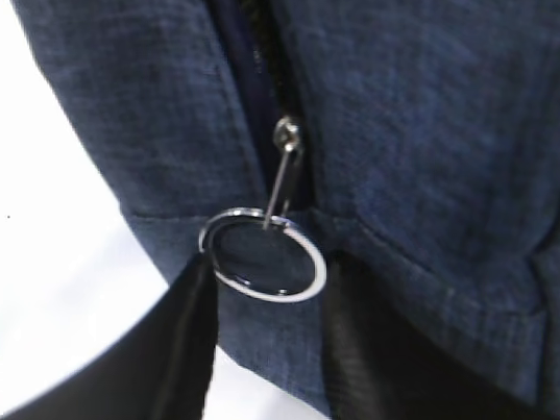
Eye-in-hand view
Is the surface at (317, 364) further back in the scene than the surface at (384, 388)? Answer yes or no.
Answer:
yes
What is the direct line distance between the surface at (151, 389) and the surface at (118, 228)? Roughly is fine. Spell it out.
Answer:
eight inches
So how far away from us is the surface at (251, 72) in this picture? Roughly is fine. Spell it out.
Answer:
four inches
What is the Euclidean distance between the surface at (360, 417) and the surface at (317, 364)? Roughly is fine. Spell it out.
Answer:
two inches
whats closer to the camera the surface at (360, 417) or the surface at (118, 228)
Answer:
the surface at (360, 417)
Which is farther from the spot the photo was taken from, the surface at (151, 389) or the surface at (9, 222)?
Answer:
the surface at (9, 222)
Report the point-to-point distance between the surface at (9, 222) and the surface at (384, 388). Roughly is fine. Spell it out.
Answer:
eleven inches
